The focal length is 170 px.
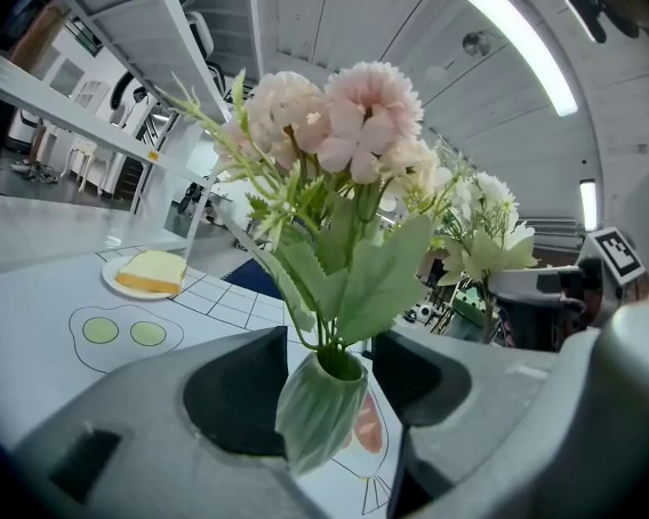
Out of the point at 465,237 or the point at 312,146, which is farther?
the point at 465,237

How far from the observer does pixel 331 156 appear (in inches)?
3.20

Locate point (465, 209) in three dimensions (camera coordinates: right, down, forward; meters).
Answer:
(0.211, -0.071, 0.205)

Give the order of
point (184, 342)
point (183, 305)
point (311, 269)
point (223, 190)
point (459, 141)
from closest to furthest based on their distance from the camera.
point (311, 269)
point (184, 342)
point (183, 305)
point (459, 141)
point (223, 190)

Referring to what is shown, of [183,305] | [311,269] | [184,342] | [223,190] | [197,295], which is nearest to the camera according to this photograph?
[311,269]

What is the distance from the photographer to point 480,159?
172.9 centimetres

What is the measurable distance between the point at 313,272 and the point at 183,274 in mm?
337

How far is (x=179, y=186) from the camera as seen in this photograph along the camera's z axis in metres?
3.30

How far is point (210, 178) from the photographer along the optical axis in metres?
0.97

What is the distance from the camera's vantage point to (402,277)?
76mm

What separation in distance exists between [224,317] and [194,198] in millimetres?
4356

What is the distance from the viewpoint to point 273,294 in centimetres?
52.1

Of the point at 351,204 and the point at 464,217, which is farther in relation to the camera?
the point at 464,217

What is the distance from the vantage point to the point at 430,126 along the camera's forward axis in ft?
5.51

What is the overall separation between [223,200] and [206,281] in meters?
4.56

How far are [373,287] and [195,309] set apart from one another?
0.31 m

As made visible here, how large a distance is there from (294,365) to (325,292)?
0.22 m

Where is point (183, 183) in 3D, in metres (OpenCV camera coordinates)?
(-3.450, -1.753, 3.276)

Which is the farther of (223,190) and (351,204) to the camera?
(223,190)

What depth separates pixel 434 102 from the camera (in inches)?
50.41

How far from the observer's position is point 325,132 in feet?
0.26

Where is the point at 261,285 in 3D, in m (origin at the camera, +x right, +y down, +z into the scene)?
(-0.197, 0.082, 0.522)

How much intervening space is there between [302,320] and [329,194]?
71mm
